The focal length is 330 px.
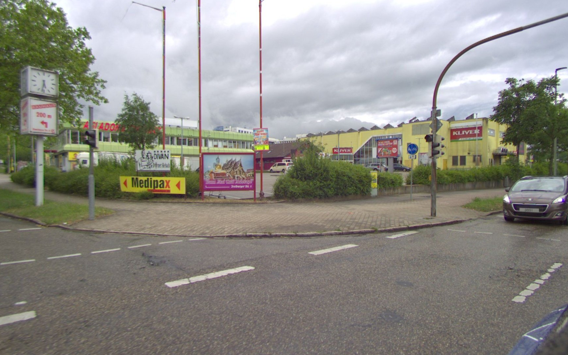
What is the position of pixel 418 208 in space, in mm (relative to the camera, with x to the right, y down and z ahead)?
(5841, 1286, 14456)

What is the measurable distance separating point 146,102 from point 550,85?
896 inches

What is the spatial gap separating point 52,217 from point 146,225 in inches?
145

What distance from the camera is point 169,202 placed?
13.9 meters

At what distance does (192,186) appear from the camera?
1461 cm

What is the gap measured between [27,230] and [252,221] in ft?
20.4

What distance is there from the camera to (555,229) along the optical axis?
993 centimetres

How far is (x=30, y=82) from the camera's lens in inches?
471

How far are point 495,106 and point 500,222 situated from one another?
1156 centimetres

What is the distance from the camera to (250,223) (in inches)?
385

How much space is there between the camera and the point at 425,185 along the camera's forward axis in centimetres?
2447

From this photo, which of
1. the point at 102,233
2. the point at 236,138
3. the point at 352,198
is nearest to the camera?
the point at 102,233

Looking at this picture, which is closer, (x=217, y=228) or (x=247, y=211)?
(x=217, y=228)

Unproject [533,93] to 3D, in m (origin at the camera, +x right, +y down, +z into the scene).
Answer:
(14.31, -4.64, 19.19)

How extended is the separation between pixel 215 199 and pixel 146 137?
817cm

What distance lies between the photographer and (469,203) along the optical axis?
16.3 metres

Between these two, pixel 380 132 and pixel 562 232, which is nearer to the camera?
pixel 562 232

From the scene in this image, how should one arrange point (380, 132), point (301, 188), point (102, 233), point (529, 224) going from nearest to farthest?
point (102, 233) → point (529, 224) → point (301, 188) → point (380, 132)

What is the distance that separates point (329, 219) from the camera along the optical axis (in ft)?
35.5

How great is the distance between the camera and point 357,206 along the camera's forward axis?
14.4m

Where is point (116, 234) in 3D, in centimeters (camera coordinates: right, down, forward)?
(-438, 144, 836)

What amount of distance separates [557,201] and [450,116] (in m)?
64.4

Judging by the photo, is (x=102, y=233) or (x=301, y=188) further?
(x=301, y=188)
